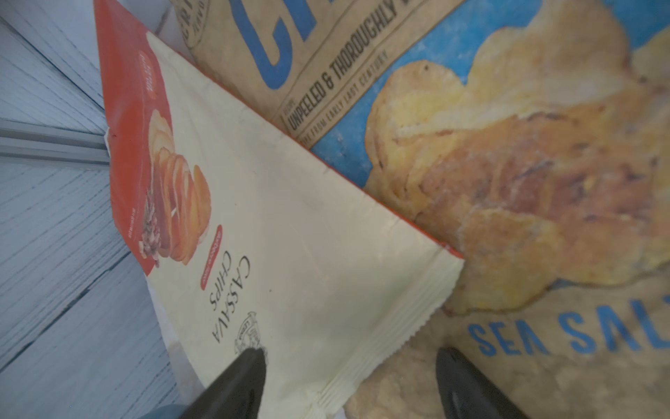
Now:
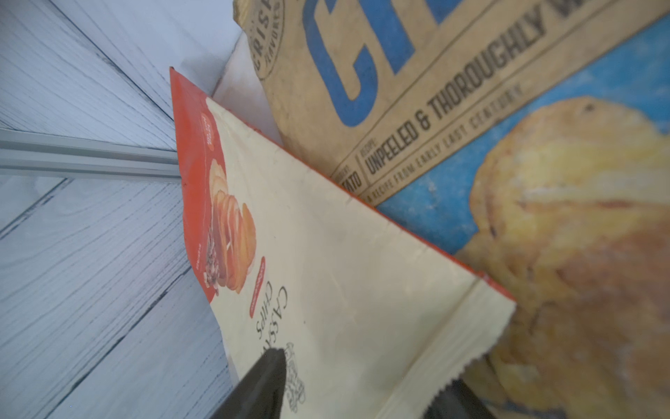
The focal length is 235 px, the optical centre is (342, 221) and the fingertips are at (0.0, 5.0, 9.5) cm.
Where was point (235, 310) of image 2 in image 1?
[181, 283]
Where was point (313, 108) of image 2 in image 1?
[241, 74]
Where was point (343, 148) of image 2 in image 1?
[270, 109]
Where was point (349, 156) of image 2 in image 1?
[275, 116]
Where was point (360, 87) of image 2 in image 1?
[279, 53]
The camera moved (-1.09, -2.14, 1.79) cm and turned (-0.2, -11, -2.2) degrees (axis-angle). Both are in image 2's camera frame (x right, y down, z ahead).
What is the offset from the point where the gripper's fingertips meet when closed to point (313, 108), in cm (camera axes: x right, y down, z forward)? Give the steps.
In image 1: (241, 74)
Lens distortion: small, but non-square pixels can throw off triangulation
Estimated depth ≈ 9.8 cm
Right of the camera ≈ -1.2 cm
Down from the camera ≈ -4.4 cm
Offset = (right, down, depth) − fingertips = (-1.2, -4.4, 9.8) − (0.0, 5.0, 9.5) = (-1.2, -9.4, 0.3) cm
Between the fingers? no
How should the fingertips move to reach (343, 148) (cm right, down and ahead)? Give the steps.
In image 1: (270, 109)
Lens distortion: small, but non-square pixels can throw off triangulation
Estimated depth ≈ 8.8 cm
Right of the camera ≈ 0.0 cm
Down from the camera ≈ -2.6 cm
Offset = (right, down, depth) − fingertips = (0.0, -2.6, 8.8) − (0.0, 5.0, 9.5) = (0.0, -7.6, -0.7) cm
Between the fingers? no
